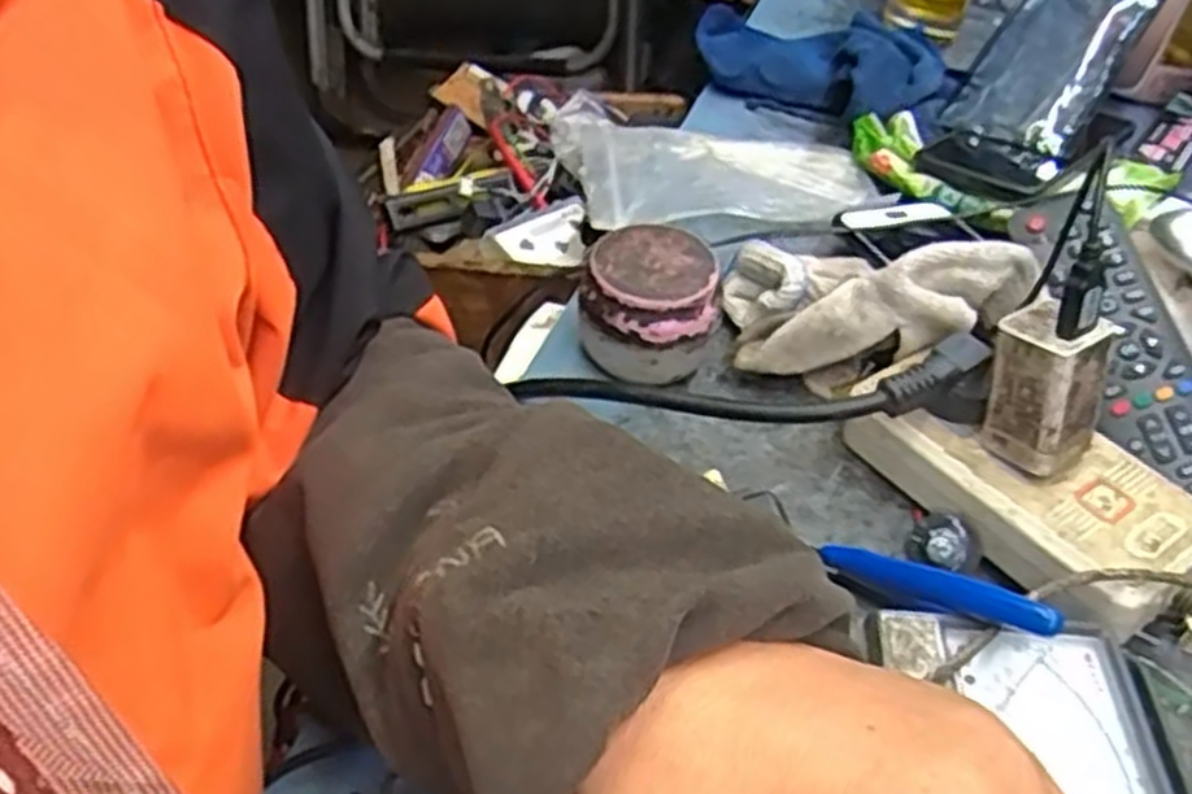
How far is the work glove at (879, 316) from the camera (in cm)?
46.7
